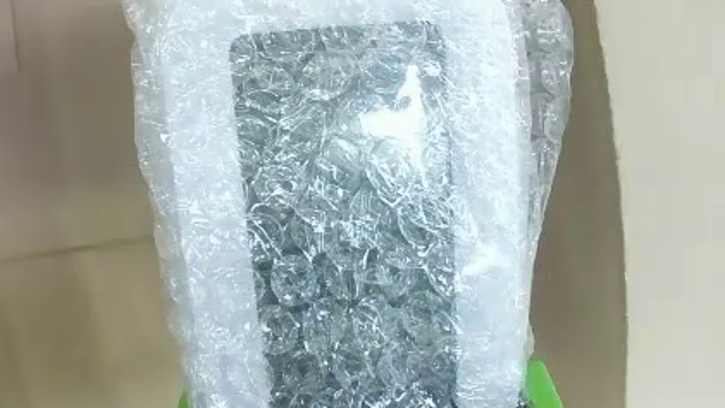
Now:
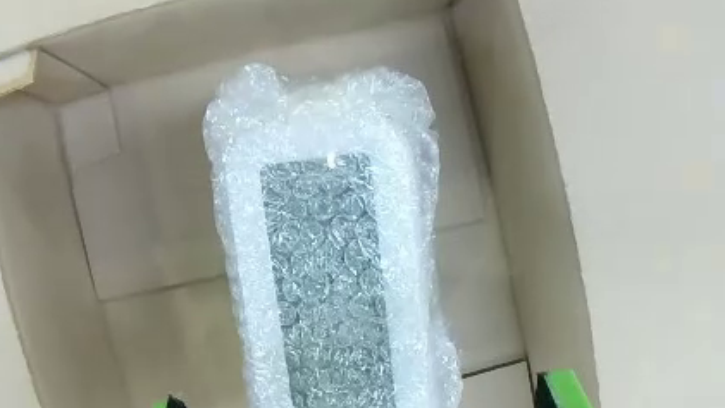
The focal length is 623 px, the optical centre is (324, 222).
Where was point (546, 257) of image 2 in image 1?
[565, 242]
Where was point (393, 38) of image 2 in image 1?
out of view
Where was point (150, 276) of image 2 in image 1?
[50, 233]
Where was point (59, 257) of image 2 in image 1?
out of view
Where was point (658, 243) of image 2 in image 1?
[712, 239]
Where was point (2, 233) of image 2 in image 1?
out of view
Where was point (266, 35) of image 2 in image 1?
out of view
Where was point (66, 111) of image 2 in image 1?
out of view
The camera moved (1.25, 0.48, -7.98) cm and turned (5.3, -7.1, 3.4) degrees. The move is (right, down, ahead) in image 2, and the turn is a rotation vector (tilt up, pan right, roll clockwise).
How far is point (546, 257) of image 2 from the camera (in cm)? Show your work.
Match in image 1: (565, 242)
Lens distortion: too large to triangulate
Estimated depth ≈ 29.7 cm
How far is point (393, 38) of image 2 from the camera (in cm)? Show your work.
Match in image 1: out of view, so can't triangulate
Estimated depth ≈ 34.9 cm
